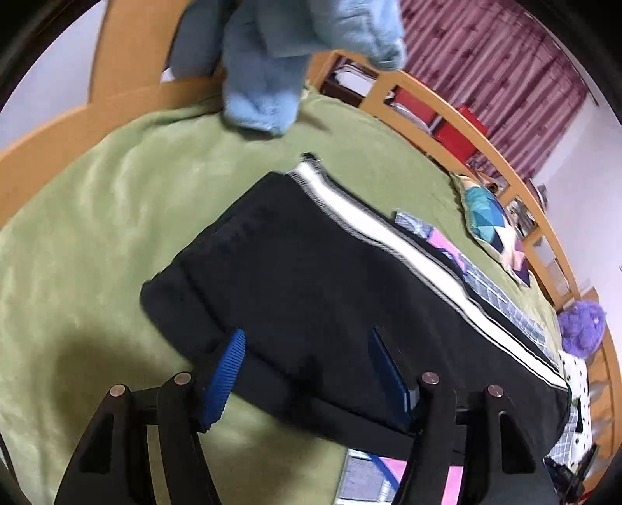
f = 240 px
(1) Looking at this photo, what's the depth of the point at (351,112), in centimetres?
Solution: 63 cm
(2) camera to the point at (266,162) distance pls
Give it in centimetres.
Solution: 28 cm
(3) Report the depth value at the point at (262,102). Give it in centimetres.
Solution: 29 cm
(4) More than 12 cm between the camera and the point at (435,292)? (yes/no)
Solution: yes
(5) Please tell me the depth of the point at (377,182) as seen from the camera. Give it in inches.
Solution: 16 in
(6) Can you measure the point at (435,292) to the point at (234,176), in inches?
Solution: 10 in
